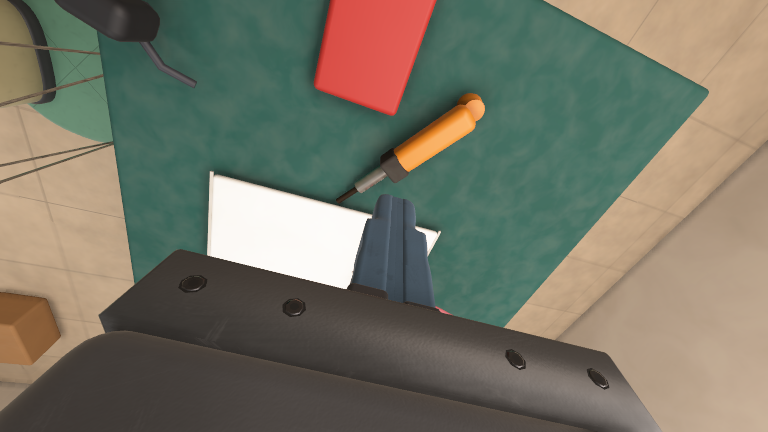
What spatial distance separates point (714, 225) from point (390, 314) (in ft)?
7.673

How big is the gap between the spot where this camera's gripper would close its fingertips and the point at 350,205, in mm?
425

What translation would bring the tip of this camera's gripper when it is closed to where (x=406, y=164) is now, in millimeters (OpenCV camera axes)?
(35, -88, 326)

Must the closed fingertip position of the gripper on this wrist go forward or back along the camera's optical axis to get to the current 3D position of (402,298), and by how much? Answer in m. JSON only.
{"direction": "back", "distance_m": 0.067}

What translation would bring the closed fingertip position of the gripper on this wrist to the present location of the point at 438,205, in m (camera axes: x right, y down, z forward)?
(0.112, -0.020, 0.434)

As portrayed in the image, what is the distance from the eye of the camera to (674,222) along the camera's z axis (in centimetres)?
165.9

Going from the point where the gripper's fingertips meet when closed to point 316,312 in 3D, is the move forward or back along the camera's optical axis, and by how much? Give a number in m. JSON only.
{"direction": "back", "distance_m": 0.095}

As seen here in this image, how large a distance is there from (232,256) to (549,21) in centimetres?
72.3

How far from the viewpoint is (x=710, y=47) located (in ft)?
3.788

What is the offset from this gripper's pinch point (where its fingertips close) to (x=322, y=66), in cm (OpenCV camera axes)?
(-9.7, -22.3, 25.8)

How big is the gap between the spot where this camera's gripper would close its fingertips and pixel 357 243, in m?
0.454

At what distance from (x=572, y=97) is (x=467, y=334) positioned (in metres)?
0.582

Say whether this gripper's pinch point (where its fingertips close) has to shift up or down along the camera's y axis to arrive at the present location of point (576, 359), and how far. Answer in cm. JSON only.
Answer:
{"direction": "down", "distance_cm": 3.7}

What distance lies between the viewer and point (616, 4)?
1.049 metres

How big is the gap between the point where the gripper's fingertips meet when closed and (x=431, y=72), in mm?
386

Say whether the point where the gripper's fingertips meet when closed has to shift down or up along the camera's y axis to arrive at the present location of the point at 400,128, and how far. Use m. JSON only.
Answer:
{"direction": "up", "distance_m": 0.156}

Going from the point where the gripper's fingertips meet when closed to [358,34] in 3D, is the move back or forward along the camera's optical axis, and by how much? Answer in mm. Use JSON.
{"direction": "forward", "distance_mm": 240}

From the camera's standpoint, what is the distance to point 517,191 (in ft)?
1.913

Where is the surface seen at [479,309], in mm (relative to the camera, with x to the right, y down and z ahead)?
(274, 268, 782)

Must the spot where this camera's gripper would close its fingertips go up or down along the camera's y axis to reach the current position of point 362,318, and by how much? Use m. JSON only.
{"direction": "down", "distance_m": 0.025}
